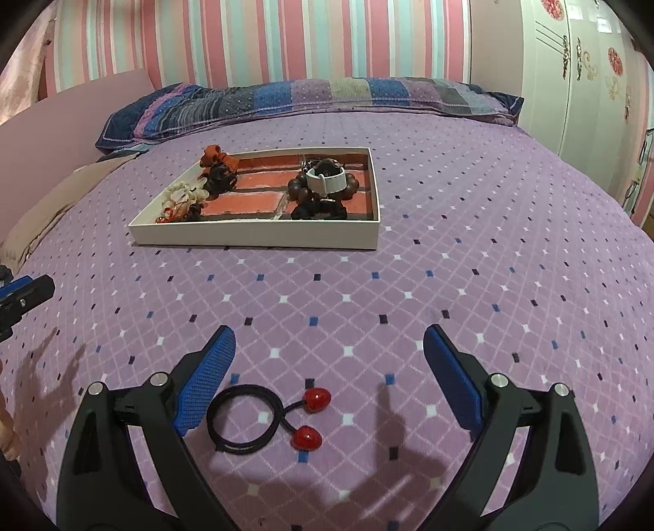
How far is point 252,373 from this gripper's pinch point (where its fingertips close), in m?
0.07

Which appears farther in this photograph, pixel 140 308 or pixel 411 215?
pixel 411 215

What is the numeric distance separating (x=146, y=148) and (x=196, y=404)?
120.1cm

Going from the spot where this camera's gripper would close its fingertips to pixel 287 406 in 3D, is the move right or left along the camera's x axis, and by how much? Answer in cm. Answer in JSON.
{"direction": "left", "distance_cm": 2.6}

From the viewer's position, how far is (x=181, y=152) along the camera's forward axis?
646 millimetres

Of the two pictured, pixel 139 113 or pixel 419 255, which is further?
pixel 139 113

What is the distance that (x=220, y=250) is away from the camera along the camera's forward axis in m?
0.26

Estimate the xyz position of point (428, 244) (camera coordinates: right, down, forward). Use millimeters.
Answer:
(108, -17, 255)

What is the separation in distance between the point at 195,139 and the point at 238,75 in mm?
884

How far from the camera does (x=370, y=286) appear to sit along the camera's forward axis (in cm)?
21.4

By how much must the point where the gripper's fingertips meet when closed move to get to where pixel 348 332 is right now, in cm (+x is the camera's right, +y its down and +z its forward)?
(1.5, 1.7, 5.0)

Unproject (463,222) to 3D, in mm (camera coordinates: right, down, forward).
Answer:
(173, -48, 284)

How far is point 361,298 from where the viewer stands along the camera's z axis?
20.4cm

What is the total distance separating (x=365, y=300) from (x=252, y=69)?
169.6 cm

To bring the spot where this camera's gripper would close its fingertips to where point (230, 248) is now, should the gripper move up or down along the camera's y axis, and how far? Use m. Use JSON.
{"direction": "up", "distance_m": 0.050}

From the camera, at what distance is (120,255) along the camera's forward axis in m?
0.27

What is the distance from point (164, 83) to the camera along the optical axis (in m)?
1.19

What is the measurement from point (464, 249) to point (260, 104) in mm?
976

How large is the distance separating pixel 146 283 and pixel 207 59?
5.695 ft

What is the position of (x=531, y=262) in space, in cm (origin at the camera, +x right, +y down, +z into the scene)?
(23.5, 0.3, 22.1)

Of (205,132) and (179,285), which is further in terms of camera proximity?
(205,132)

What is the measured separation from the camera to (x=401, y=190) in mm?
350

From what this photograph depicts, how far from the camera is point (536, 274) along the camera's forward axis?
8.12 inches

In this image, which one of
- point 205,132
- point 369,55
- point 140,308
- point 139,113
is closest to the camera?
point 140,308

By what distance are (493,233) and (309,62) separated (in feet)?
5.12

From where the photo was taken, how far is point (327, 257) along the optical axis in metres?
0.25

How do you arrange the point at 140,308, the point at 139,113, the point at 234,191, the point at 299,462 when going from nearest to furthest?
the point at 299,462
the point at 140,308
the point at 234,191
the point at 139,113
